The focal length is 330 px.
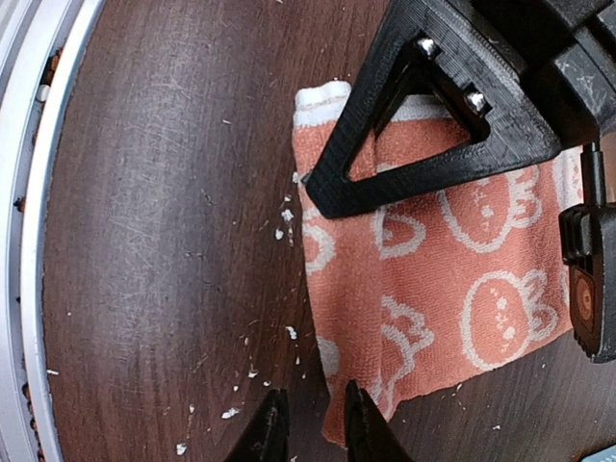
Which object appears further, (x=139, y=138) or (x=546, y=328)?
(x=546, y=328)

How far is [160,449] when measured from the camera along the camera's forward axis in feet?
0.38

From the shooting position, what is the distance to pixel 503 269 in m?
0.13

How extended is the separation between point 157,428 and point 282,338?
74 millimetres

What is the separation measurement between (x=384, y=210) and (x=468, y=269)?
4.7cm

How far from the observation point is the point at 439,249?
127mm

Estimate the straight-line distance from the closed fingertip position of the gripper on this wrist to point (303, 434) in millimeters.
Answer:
55

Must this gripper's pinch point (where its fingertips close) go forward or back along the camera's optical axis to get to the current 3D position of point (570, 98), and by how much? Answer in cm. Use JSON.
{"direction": "back", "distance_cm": 4.2}

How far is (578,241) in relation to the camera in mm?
81

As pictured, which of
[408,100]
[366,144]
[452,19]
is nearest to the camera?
[452,19]

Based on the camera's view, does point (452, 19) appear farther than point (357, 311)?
No

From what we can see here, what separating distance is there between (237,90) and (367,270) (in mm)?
87

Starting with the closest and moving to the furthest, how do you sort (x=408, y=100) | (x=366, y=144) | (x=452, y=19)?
1. (x=452, y=19)
2. (x=366, y=144)
3. (x=408, y=100)

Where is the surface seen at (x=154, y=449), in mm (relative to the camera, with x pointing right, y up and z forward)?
(-74, -103, 116)

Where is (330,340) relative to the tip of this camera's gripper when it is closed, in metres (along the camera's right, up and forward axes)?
(0.005, 0.014, 0.022)

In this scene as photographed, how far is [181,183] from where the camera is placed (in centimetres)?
11.8

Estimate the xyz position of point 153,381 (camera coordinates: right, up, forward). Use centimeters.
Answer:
(-6.7, -6.5, 11.7)

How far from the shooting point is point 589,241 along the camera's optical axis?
0.08 meters

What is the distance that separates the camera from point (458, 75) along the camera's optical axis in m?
0.08

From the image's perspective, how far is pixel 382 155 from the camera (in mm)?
126

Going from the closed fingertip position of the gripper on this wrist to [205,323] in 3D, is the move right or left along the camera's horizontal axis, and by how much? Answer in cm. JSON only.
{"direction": "left", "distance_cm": 4.4}

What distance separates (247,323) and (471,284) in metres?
0.10

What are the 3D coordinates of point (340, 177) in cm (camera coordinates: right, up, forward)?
(0.9, 1.7, 10.5)

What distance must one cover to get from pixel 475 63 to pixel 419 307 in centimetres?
9.3

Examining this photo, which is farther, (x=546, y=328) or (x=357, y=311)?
(x=546, y=328)

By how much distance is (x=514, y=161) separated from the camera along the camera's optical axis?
0.240ft

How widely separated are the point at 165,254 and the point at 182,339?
0.04 m
